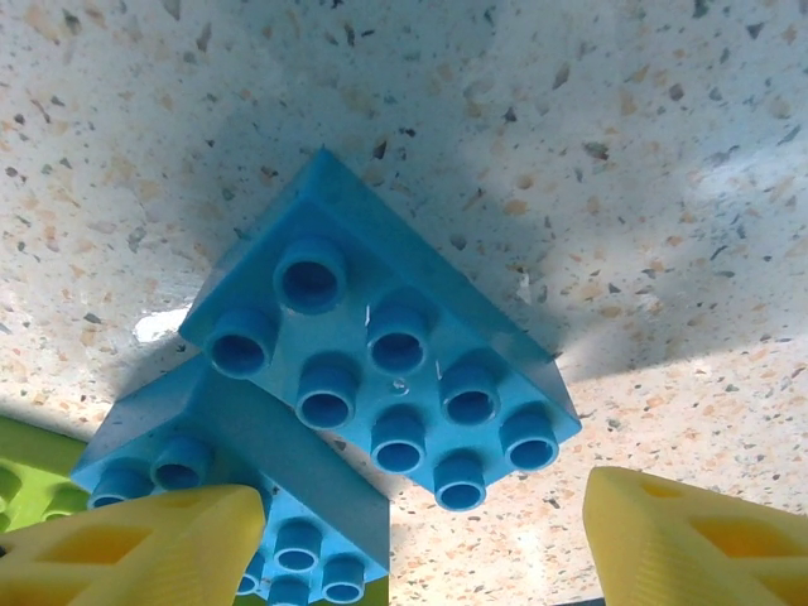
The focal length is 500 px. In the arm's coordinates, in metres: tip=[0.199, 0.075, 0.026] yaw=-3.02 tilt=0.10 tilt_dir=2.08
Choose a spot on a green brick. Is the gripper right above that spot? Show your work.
Green brick: pixel (25, 493)
Spot straight below the gripper: (411, 464)
Gap right in the image ≈ -0.085 m
Gap up in the image ≈ -0.012 m
Image right, in the arm's axes = (cos(yaw), sin(yaw)) = (cos(-3.02), sin(-3.02)) = (-0.993, -0.121)
Image up, in the arm's axes = (-sin(yaw), cos(yaw)) = (0.121, -0.993)
Move = gap right * image right + gap up * image up = -0.085 * (-0.993, -0.121) + (-0.012) * (0.121, -0.993) = (0.083, 0.022) m
New position = tip + move = (0.199, 0.075) + (0.083, 0.022) = (0.282, 0.097) m
Length of the move = sqrt(0.083^2 + 0.022^2) = 0.086 m
Lined up (within 0.02 m)? 0.086 >= 0.02, so no
